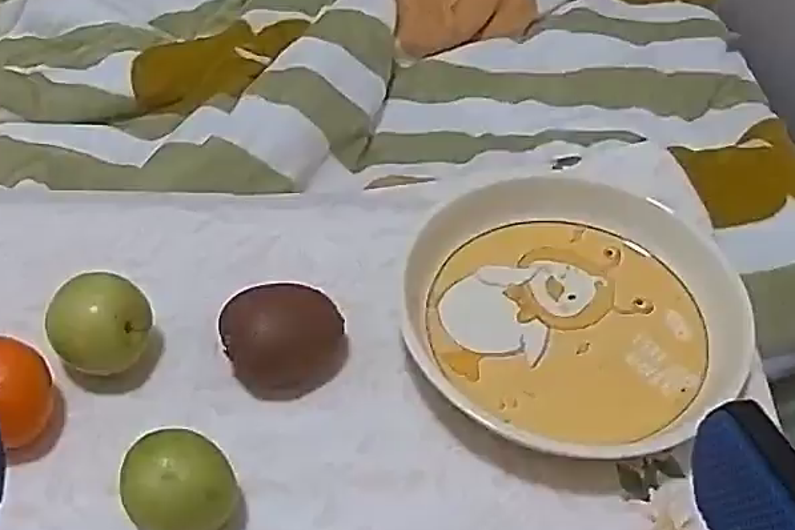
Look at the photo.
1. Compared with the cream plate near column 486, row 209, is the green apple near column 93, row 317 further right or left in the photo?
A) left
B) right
A)
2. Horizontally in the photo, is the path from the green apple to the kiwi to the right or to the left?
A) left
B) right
B)
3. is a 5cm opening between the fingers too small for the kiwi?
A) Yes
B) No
A)
